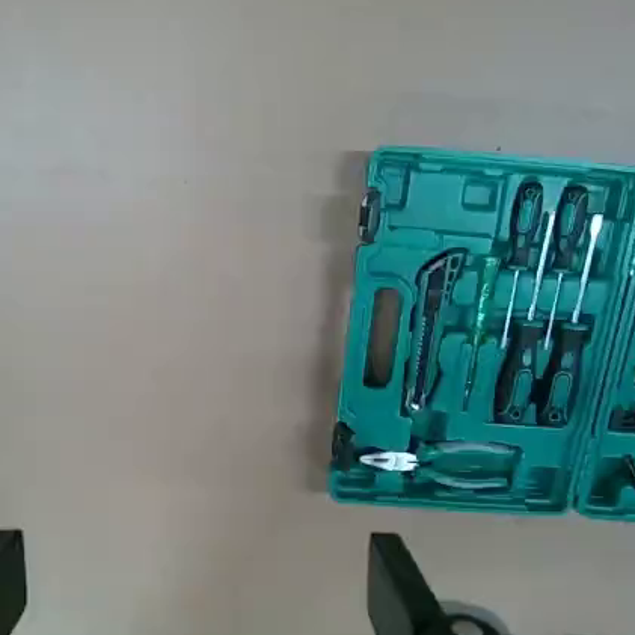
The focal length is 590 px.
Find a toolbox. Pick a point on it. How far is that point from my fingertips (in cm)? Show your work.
Where the fingertips would meet: at (200, 542), depth ≈ 15.6 cm
Toolbox: at (528, 352), depth ≈ 56.9 cm
Ahead = object depth - fingertip depth = 56.9 - 15.6 = 41.3 cm
Right of the fingertips ≈ 29.8 cm
Down from the fingertips ≈ -5.1 cm
Straight-line distance = √(ahead² + right² + down²) = √(41.3² + 29.8² + (-5.1)²) = 51.2 cm
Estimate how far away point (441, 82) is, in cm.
53.9
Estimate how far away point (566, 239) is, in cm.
54.6
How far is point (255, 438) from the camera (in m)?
0.630
